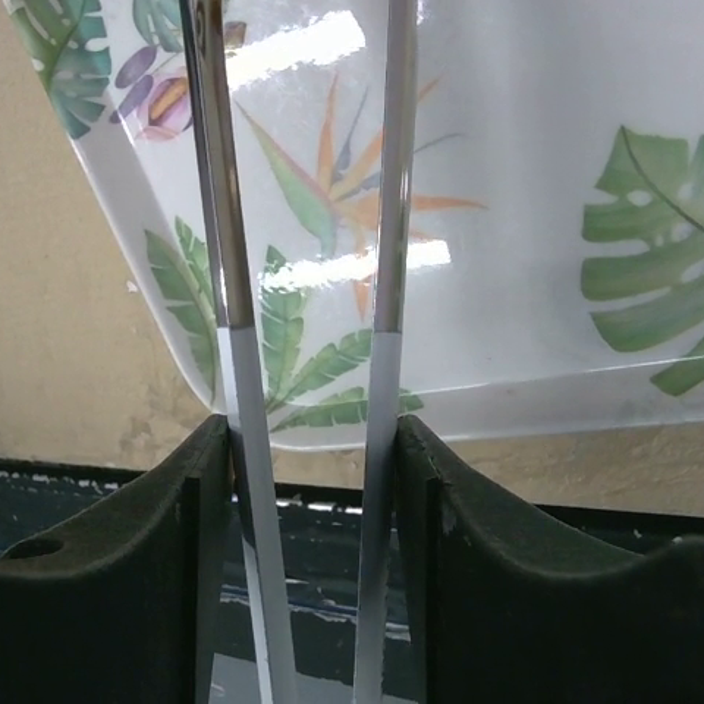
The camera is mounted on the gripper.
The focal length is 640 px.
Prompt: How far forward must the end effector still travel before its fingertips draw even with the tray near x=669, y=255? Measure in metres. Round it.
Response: 0.05m

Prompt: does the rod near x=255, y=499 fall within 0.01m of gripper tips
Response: no

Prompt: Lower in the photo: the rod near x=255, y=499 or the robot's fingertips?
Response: the rod near x=255, y=499

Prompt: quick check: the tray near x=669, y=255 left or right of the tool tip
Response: right

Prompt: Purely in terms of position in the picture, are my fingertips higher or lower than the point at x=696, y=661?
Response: higher

